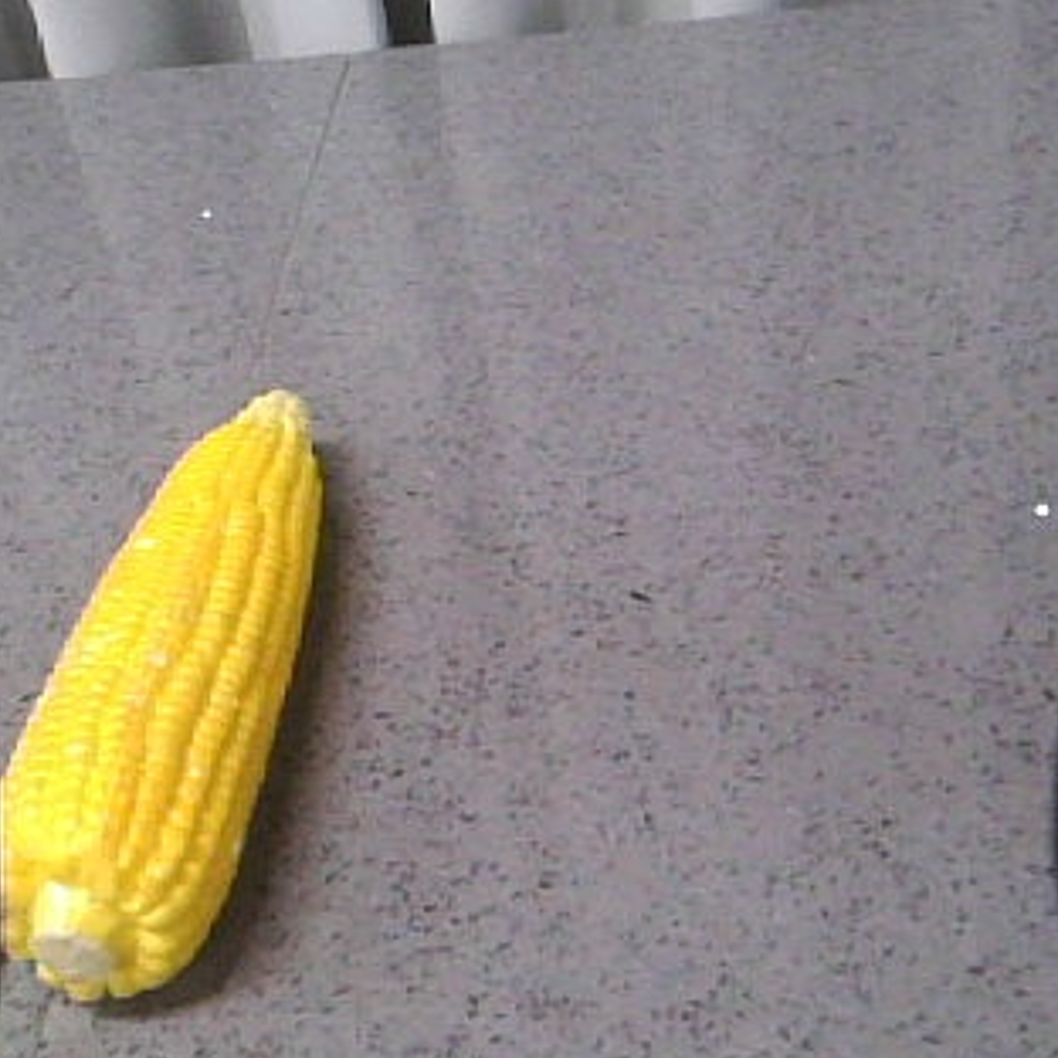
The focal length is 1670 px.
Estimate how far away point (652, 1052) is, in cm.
32.0
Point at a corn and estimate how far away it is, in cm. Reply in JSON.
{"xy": [133, 774], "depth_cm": 33.3}
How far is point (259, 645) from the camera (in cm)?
37.7
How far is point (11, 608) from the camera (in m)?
0.45
